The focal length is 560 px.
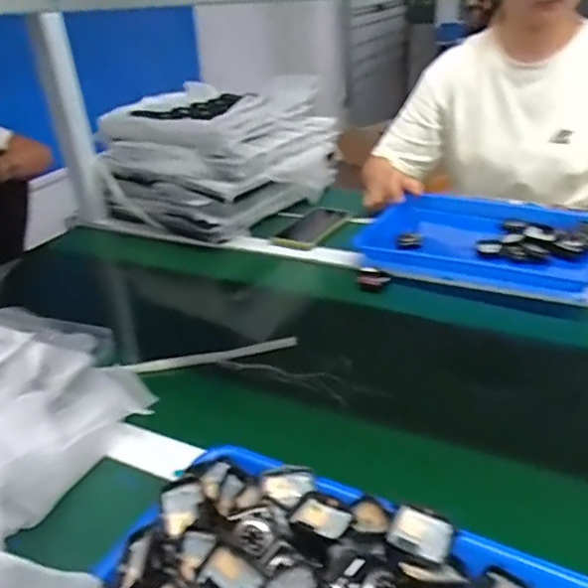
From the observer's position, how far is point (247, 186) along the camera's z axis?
876 millimetres

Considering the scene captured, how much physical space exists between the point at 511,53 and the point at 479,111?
0.112m

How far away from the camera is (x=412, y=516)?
39.5 cm

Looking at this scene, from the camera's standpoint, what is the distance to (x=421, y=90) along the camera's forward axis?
1.091 meters

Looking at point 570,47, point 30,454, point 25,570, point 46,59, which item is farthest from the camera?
point 570,47

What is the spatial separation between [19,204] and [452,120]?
89.0cm

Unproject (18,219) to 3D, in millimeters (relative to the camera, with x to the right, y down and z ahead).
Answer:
(-590, -161, 1193)

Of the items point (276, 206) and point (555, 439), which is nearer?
point (555, 439)

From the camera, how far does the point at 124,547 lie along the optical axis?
15.39 inches

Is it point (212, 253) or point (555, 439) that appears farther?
point (212, 253)

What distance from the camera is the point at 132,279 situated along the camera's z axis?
105.9 cm

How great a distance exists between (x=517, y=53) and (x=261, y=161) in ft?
1.727

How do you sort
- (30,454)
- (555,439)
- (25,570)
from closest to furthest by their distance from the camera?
1. (25,570)
2. (30,454)
3. (555,439)

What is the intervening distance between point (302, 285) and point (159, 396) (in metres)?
0.475

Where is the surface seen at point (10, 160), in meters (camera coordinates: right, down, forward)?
(-0.550, -0.259, 1.081)

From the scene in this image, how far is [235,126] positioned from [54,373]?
0.543m

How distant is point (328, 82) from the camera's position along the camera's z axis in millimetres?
2799

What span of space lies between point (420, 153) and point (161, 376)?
0.747m

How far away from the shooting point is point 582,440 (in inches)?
24.83

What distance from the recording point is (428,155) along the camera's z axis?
112.0 cm

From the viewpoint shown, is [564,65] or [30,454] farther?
[564,65]

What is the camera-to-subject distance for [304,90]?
1015 mm

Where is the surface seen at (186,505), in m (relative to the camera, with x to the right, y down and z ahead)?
(-0.082, 0.160, 0.422)
